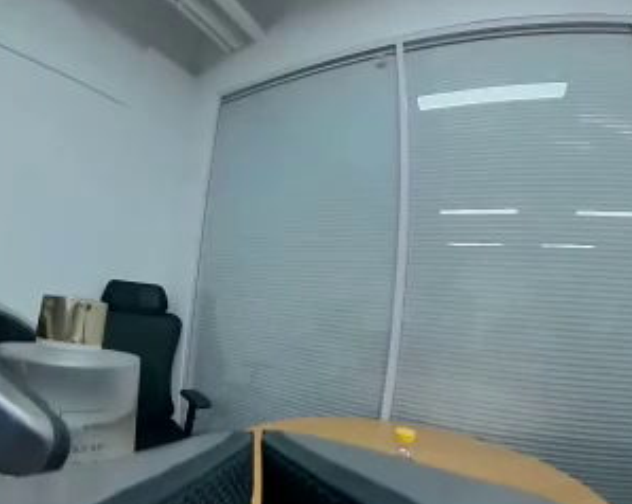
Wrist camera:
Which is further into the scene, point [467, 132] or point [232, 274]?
Point [232, 274]
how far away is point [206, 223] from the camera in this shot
Around 1.69 metres
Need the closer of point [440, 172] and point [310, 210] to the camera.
Point [440, 172]
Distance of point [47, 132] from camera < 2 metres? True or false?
True
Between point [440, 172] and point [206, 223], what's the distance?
Around 1.18 metres
